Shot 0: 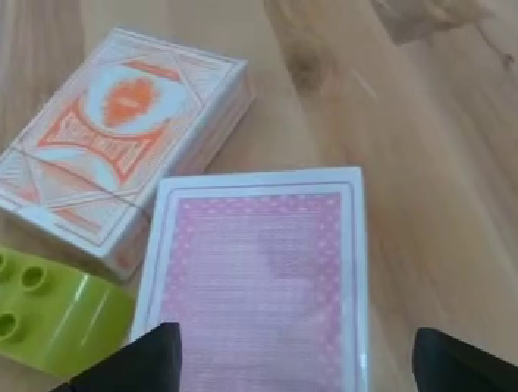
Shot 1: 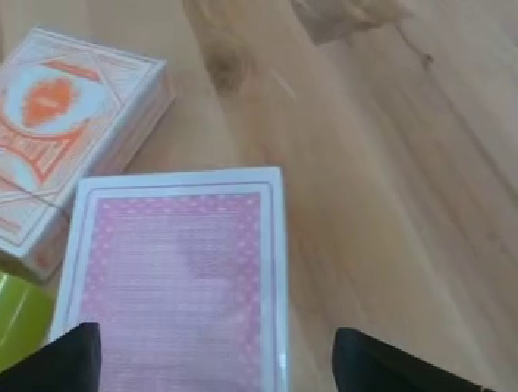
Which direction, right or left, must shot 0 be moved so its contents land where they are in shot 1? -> left
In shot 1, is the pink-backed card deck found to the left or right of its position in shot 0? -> left
